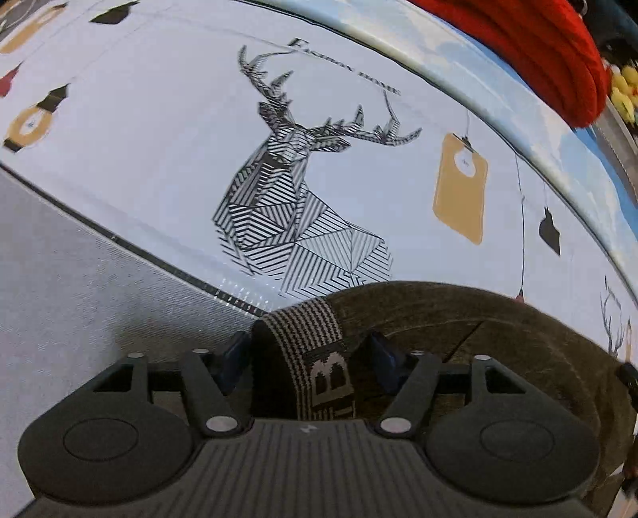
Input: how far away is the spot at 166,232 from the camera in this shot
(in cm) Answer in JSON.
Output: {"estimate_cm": 15.1}
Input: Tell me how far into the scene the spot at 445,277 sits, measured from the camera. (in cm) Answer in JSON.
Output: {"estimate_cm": 19.0}
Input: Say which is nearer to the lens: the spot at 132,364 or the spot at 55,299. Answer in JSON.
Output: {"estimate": "spot at 132,364"}
